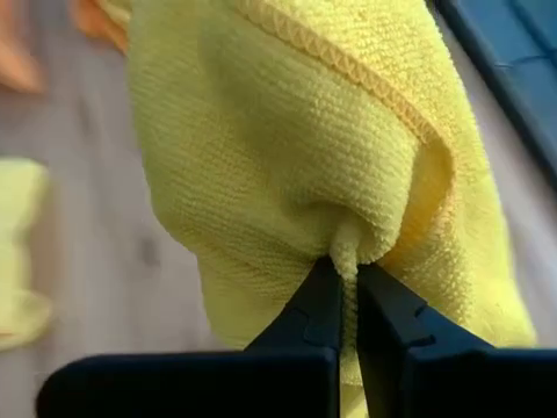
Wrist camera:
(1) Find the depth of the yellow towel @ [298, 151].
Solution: It's roughly 8.4 cm from the lens.
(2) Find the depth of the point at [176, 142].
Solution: It's roughly 9.7 cm from the lens.
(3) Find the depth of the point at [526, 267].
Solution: It's roughly 40.3 cm from the lens.
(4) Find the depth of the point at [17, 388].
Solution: It's roughly 34.4 cm from the lens.
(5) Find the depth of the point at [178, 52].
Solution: It's roughly 9.2 cm from the lens.
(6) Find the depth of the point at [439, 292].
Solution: It's roughly 10.1 cm from the lens.
